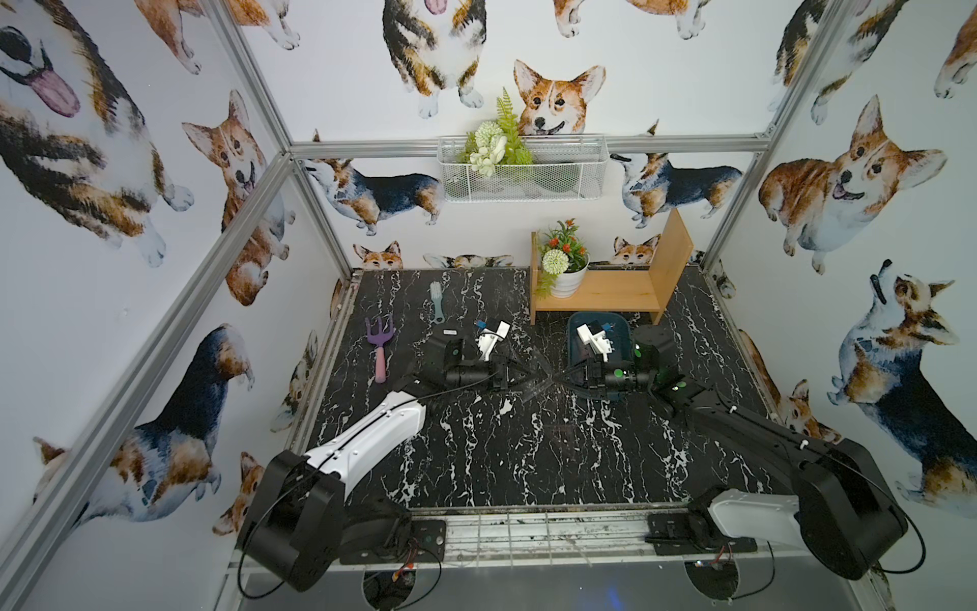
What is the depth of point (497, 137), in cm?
79.9
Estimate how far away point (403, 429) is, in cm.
56.0
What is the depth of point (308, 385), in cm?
103.4
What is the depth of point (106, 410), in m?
0.497
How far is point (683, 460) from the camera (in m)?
0.857
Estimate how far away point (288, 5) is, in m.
0.739
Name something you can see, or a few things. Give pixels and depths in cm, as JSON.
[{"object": "clear triangle set square", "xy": [552, 382], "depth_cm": 98.1}, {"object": "teal plastic storage box", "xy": [615, 324], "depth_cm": 101.9}, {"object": "wooden desk shelf", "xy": [652, 289], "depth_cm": 109.1}, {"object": "green fern white flowers", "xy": [492, 145], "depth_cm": 80.4}, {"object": "purple pink garden rake", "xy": [381, 337], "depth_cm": 107.1}, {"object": "teal cleaning brush", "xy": [436, 290], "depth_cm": 117.4}]
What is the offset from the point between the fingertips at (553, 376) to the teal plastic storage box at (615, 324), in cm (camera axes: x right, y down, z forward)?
19.6, -8.7, 26.8
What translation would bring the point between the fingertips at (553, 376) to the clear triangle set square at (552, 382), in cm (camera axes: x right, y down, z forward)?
2.3, 6.0, 23.1
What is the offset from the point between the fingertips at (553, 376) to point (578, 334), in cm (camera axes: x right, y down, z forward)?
5.4, -8.0, 2.2
